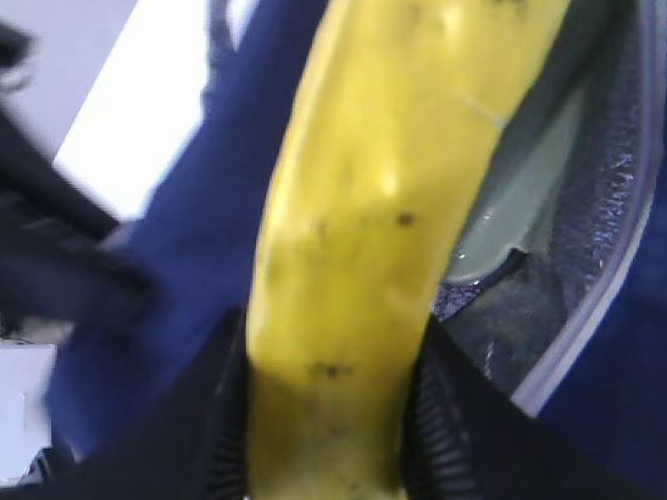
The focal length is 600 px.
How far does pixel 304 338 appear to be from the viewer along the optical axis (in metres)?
0.086

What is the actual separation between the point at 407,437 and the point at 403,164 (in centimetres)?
5.0

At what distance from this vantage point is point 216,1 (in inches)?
18.63

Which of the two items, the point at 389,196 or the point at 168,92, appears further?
the point at 168,92

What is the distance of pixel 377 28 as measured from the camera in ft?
0.246

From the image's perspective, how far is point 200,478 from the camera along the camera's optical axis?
67 mm

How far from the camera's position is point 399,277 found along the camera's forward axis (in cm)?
8.4

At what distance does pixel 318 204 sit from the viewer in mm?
81

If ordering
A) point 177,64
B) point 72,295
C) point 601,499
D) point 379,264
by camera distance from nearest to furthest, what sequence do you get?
1. point 601,499
2. point 379,264
3. point 72,295
4. point 177,64

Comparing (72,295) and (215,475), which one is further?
(72,295)

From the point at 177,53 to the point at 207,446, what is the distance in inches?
18.85

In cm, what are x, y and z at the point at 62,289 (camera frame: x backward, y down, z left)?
(-16.6, 1.1, 7.4)

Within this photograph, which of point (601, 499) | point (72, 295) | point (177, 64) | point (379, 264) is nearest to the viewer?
point (601, 499)

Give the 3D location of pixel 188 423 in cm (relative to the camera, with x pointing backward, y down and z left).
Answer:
(-7.9, 2.2, 1.9)

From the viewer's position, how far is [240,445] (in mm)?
93

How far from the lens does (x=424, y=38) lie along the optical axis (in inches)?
2.91

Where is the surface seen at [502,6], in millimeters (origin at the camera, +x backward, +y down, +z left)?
(-74, -30, -21)

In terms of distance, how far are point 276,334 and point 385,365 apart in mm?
17

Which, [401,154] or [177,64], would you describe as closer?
[401,154]

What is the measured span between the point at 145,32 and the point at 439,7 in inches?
20.64

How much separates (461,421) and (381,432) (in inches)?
0.68

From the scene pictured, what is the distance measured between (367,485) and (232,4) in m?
0.438

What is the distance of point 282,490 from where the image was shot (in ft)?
0.310
